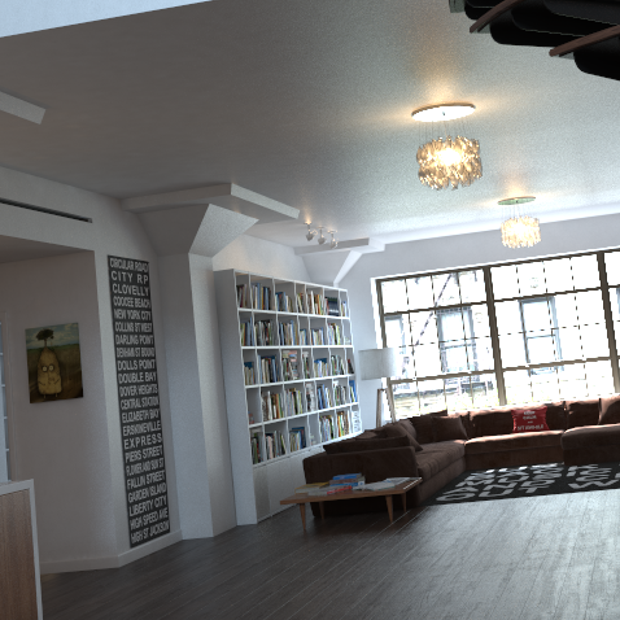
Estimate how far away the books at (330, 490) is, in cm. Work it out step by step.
Endpoints: (307, 494), (353, 488)
Actual size ≈ 41.5 cm
Size in the image = √((353 - 307)² + (494 - 488)²) = 46 px
Focal length ≈ 1150 px
Depth = focal length · actual size / size in the image = 1150 · 41.5 / 46 = 1037.5 cm
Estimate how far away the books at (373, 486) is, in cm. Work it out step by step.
Endpoints: (356, 488), (394, 483)
Actual size ≈ 33.4 cm
Size in the image = √((394 - 356)² + (488 - 483)²) = 38 px
Depth = focal length · actual size / size in the image = 1150 · 33.4 / 38 = 1010.8 cm
